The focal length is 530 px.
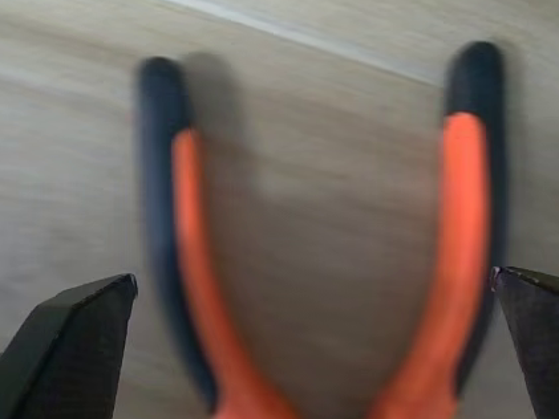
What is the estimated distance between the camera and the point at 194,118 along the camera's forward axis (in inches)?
5.28

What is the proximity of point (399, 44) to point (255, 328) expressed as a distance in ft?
0.28

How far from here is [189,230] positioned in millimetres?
117

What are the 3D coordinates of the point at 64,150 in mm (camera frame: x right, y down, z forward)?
(-54, -15, 131)

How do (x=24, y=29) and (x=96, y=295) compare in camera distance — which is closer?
(x=96, y=295)

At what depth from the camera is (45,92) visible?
0.13 m

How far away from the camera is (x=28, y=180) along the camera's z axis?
130 mm

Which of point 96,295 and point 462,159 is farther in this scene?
point 462,159

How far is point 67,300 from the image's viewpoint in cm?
7.9

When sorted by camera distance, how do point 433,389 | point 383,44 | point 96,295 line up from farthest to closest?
point 383,44, point 433,389, point 96,295

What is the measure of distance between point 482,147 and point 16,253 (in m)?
0.12

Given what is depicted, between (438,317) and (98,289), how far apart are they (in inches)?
3.03

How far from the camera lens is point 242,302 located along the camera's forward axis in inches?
5.15

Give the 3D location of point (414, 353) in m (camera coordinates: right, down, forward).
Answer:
(0.032, 0.034, 0.121)

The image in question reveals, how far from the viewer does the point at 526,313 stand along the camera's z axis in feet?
0.30

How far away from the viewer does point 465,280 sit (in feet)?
0.40

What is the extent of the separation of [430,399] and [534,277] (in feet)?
0.14

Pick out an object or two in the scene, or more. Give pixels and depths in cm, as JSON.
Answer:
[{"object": "pliers", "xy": [424, 354], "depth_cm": 11.9}]
